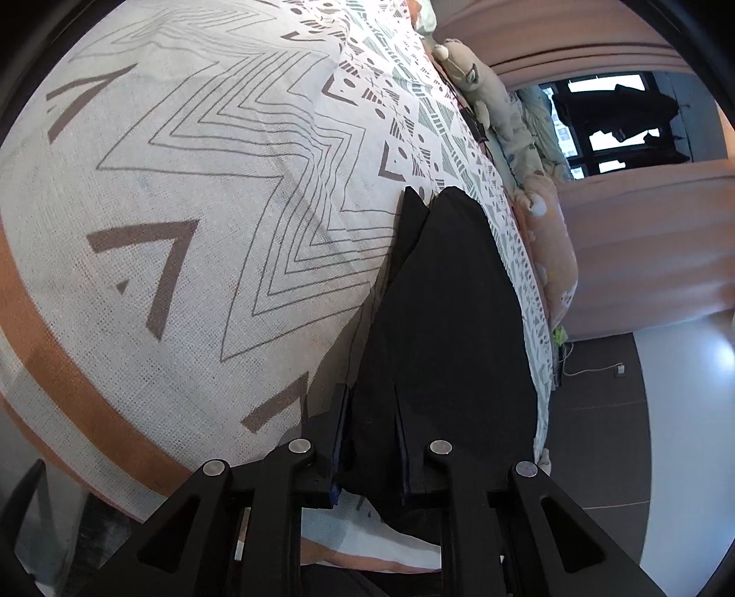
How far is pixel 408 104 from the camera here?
307mm

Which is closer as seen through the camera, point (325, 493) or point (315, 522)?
point (325, 493)

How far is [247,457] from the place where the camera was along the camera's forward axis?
92 mm

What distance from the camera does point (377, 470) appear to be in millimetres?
108

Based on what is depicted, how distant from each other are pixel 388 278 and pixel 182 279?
126 mm

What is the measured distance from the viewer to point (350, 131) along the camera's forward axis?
0.17 metres

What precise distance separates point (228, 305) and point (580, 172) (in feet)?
9.14

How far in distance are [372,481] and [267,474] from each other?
60 millimetres

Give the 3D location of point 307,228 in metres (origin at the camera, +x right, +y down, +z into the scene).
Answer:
(-0.030, -0.045, 0.133)

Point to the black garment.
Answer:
[450, 331]

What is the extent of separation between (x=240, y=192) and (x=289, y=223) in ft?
0.10

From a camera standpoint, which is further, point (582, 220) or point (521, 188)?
point (582, 220)

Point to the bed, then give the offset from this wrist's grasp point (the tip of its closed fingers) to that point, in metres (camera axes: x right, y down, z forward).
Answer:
(193,193), offset (-0.065, -0.082, -0.047)

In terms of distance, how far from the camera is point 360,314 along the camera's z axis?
15.7cm

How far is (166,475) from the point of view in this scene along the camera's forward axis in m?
0.07

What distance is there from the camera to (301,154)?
131mm

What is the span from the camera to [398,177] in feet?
0.71

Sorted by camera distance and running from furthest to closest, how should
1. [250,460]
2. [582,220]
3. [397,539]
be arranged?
[582,220]
[397,539]
[250,460]

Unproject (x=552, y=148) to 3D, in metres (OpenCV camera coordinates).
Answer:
(1.158, -1.064, 1.238)
